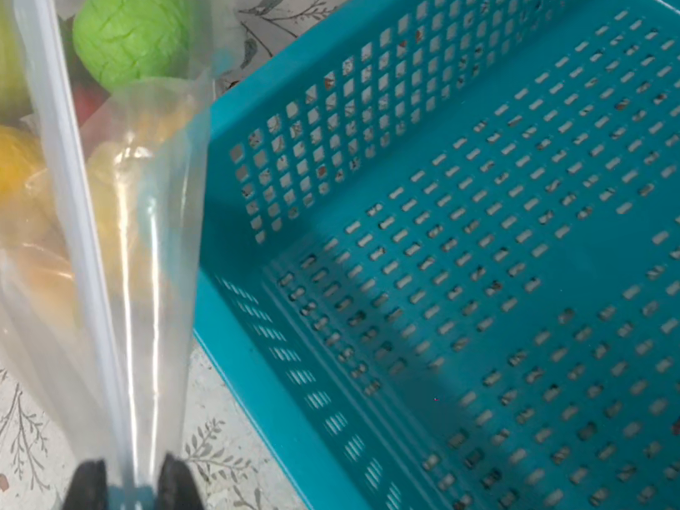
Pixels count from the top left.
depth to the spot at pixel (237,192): 0.260 meters
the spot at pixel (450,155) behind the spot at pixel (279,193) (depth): 0.062 meters
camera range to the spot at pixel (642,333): 0.328 meters
